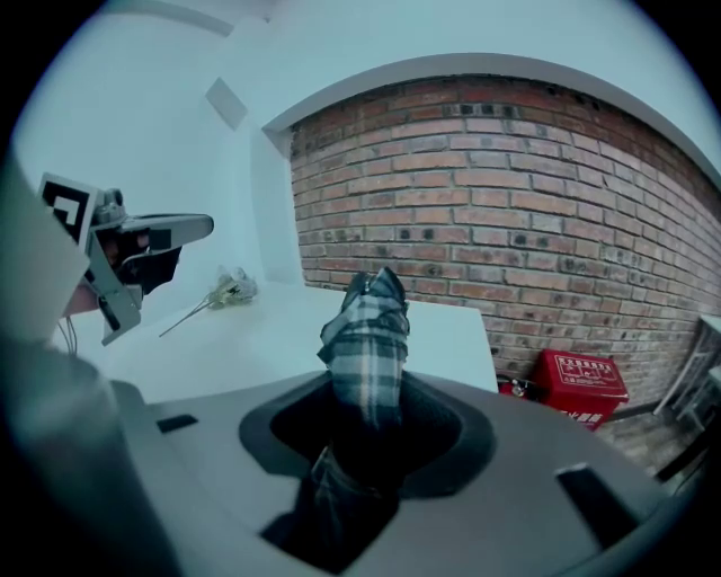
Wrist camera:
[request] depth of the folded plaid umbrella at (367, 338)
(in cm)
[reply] From the viewpoint of this photo, the folded plaid umbrella at (367, 338) is 9.2 centimeters away.
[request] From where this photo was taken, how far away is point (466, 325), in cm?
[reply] From the viewpoint of this photo, point (466, 325) is 29.4 centimeters away.
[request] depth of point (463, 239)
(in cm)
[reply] From the lens, point (463, 239) is about 48.4 centimeters away.
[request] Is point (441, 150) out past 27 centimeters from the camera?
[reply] yes
